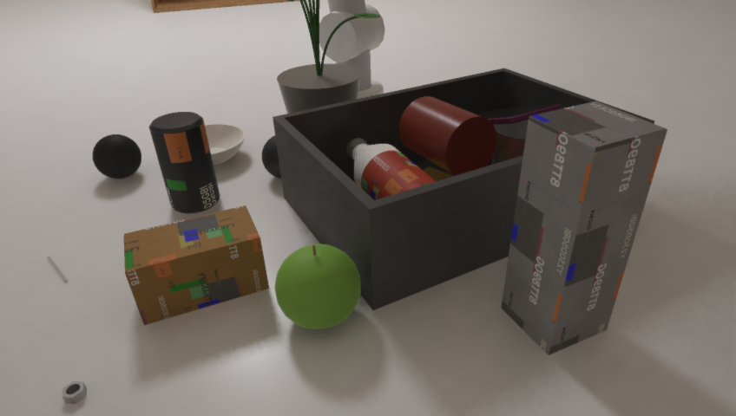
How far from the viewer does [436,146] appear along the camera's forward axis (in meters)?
0.596

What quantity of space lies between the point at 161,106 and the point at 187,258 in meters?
0.667

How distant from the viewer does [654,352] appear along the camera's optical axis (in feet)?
1.463

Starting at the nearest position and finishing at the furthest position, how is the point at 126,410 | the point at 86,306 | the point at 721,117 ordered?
1. the point at 126,410
2. the point at 86,306
3. the point at 721,117

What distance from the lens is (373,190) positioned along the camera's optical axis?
1.882 ft

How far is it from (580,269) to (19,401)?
47.9cm

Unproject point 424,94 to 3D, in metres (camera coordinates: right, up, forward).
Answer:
(0.082, 0.163, 0.720)

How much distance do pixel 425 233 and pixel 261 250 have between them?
16.7 cm

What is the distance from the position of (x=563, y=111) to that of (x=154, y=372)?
41.4 cm

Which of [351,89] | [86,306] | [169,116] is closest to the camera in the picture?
[86,306]

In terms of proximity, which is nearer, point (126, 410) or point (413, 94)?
point (126, 410)

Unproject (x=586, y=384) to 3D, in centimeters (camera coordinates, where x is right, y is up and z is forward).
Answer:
(18.3, -14.8, 41.9)

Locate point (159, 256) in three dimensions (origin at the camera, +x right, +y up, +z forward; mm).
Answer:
(-200, -46, 479)

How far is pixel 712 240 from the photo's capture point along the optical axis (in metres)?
0.584

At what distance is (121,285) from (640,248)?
0.585 meters

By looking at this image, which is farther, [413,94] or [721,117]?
[721,117]

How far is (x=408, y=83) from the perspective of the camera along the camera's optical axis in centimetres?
111.1

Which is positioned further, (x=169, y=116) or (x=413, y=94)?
(x=413, y=94)

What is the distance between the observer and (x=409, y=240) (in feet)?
1.579

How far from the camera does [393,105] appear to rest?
2.305ft

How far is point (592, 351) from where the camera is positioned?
1.473 ft

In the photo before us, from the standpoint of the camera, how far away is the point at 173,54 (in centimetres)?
139.8

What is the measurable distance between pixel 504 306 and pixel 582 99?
0.324 meters
